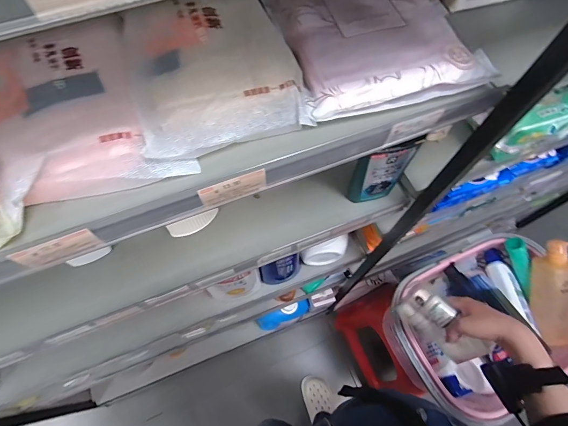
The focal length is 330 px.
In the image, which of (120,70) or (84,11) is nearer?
(84,11)

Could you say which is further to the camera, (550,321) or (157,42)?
(550,321)

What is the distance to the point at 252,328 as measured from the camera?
1.226 meters

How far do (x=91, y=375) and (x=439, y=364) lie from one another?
822 millimetres

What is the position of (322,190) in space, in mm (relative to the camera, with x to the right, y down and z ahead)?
(59, -35, 521)

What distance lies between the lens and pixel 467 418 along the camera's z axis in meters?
0.630

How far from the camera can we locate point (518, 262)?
0.761 metres

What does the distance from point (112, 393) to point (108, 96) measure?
1185 mm

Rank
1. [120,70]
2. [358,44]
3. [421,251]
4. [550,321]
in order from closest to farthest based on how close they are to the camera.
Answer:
[120,70] → [358,44] → [550,321] → [421,251]

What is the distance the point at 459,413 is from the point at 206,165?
680 millimetres

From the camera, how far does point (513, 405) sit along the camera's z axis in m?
0.491

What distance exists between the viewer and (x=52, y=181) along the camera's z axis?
24.3cm

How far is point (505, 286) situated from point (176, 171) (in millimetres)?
782

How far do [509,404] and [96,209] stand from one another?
60.4 centimetres

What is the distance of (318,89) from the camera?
0.965 ft

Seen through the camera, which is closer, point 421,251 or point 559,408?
point 559,408

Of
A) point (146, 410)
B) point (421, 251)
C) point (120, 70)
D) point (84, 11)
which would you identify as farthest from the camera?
point (146, 410)

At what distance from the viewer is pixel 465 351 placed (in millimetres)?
575

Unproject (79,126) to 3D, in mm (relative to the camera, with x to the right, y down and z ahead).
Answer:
(-147, -62, 238)

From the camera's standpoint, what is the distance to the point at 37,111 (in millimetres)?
238

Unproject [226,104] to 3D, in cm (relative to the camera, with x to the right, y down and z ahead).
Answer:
(-4.5, -8.5, 26.0)

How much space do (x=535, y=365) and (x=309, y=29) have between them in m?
0.520

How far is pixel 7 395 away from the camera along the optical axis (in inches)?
24.89
